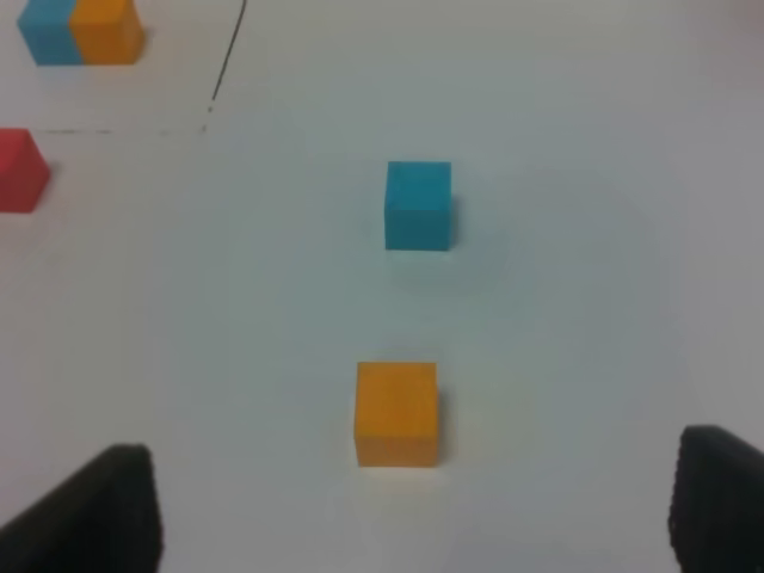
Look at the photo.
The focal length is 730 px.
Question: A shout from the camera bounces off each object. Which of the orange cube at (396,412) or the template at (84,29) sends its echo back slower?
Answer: the template

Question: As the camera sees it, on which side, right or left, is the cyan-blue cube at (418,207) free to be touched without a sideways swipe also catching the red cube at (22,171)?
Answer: right

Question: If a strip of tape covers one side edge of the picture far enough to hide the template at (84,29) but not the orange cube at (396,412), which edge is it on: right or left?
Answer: left

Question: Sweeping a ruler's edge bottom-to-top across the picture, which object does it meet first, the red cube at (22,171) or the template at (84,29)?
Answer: the red cube

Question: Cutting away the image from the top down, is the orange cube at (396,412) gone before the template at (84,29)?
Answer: no

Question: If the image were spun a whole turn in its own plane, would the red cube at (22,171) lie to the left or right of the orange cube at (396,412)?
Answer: left

